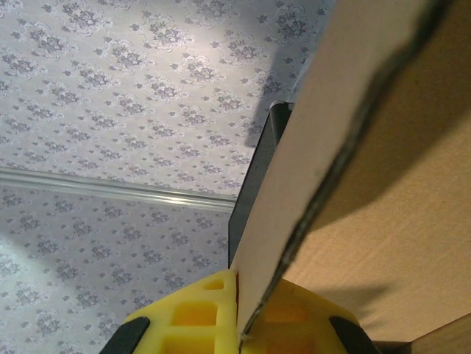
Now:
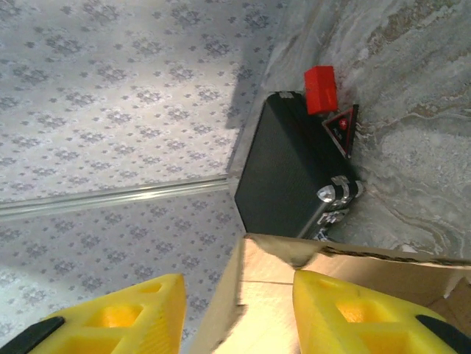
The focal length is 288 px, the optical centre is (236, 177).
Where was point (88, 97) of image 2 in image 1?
[102, 77]
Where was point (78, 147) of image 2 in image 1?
[89, 129]
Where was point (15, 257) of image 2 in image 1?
[7, 224]
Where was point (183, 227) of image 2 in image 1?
[179, 241]
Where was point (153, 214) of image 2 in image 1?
[153, 219]
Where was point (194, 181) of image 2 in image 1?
[206, 196]
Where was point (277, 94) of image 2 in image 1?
[286, 104]
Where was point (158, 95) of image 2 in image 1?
[174, 91]
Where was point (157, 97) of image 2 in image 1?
[173, 93]
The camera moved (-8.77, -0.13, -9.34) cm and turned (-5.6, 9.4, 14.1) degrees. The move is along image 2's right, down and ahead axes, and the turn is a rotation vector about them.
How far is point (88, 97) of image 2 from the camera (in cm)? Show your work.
In image 1: (102, 77)
Lens distortion: small
Corrected for the turn = (102, 77) rotated by (5.6, -9.4, -14.1) degrees = (5, 80)
Disparity in x = 5 - 88 = -83 px
Pixels from centre = 5 - 236 = -231 px
Depth = (focal length · move right - pixels from centre · move ahead) / disparity = (288 · (-8.77) - (-231) · (-9.34)) / (-83) = (-2525.76 - 2157.54) / (-83) = -4683.3 / (-83) = 56.4 cm
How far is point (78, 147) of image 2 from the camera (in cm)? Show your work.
In image 1: (89, 129)
Lens distortion: small
Corrected for the turn = (89, 129) rotated by (5.6, -9.4, -14.1) degrees = (8, 141)
Disparity in x = 8 - 78 = -70 px
Pixels from centre = 8 - 236 = -228 px
Depth = (focal length · move right - pixels from centre · move ahead) / disparity = (288 · (-8.77) - (-228) · (-9.34)) / (-70) = (-2525.76 - 2129.52) / (-70) = -4655.28 / (-70) = 66.5 cm
